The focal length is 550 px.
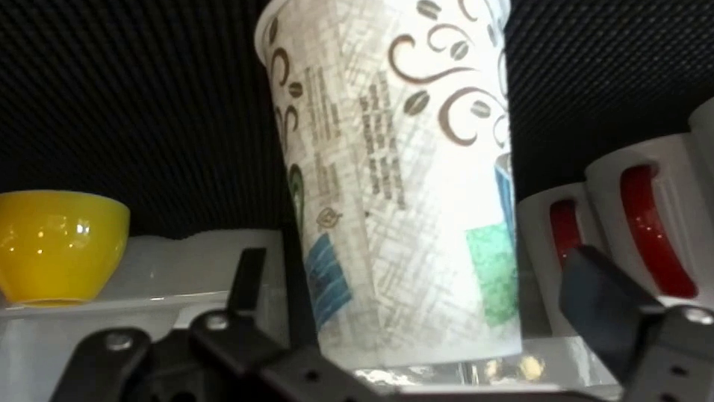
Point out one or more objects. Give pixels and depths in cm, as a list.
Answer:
- paper cup (399, 164): 14.0 cm
- yellow cup (52, 243): 31.2 cm

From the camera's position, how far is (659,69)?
0.248m

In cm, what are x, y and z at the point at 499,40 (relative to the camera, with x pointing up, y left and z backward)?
(4.8, -4.2, -16.7)

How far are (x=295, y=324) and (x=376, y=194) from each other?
11.35 inches

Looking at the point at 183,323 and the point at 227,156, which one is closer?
the point at 227,156

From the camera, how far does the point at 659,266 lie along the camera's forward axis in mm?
299

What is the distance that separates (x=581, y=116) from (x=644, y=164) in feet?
0.201

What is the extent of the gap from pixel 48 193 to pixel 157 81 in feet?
0.486

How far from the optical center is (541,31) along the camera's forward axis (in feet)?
0.690

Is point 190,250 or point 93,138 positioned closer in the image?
point 93,138

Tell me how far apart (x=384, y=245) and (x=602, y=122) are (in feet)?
0.675

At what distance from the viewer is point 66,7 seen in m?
0.165

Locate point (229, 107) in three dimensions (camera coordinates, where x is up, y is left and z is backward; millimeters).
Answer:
(41, 56, -237)

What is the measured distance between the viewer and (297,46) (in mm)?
155

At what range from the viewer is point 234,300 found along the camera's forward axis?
0.405ft

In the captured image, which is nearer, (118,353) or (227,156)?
(118,353)

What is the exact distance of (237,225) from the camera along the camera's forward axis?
1.320 feet

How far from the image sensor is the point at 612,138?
319 millimetres
